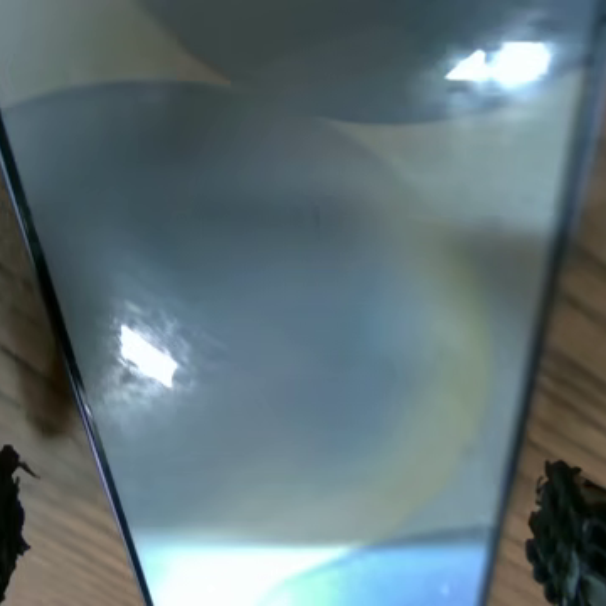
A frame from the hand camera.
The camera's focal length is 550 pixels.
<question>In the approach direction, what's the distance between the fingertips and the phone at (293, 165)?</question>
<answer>0.4 inches.</answer>
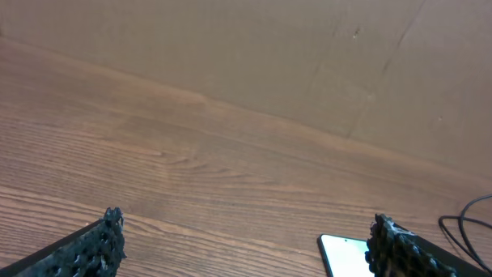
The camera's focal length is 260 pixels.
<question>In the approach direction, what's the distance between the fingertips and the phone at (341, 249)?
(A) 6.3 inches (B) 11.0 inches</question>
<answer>A</answer>
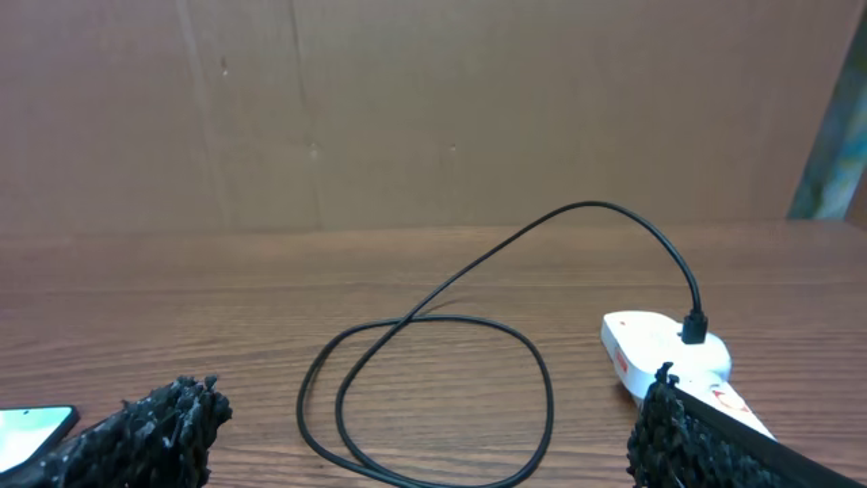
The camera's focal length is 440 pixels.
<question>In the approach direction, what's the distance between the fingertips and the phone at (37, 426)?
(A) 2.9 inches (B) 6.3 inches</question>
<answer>B</answer>
